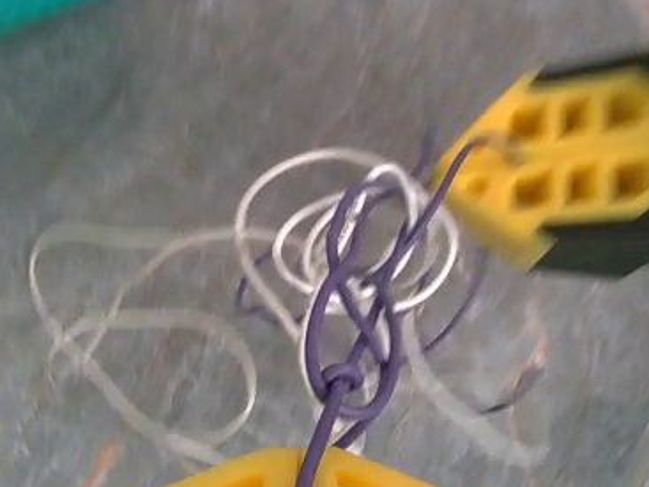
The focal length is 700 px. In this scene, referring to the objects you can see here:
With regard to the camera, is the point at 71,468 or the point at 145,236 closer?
the point at 71,468

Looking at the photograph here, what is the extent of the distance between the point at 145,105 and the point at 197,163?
0.116ft

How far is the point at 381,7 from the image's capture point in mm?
414

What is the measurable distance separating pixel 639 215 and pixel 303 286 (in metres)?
0.158

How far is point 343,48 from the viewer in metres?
0.387

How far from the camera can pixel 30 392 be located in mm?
246

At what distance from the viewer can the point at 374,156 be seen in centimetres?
36.9

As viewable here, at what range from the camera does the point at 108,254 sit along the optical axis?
0.913ft

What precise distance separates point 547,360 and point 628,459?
0.229 feet

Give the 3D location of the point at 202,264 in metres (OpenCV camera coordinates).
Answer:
(-0.053, 0.009, 0.297)

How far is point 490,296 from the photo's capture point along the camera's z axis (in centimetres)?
37.5

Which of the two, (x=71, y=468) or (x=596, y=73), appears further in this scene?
(x=71, y=468)

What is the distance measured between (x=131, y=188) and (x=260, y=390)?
101 mm

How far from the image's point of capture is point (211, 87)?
1.089 feet

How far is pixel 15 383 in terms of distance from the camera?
0.244 meters

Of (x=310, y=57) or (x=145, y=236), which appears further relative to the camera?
(x=310, y=57)

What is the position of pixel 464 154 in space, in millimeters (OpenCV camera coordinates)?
(39, -25, 196)
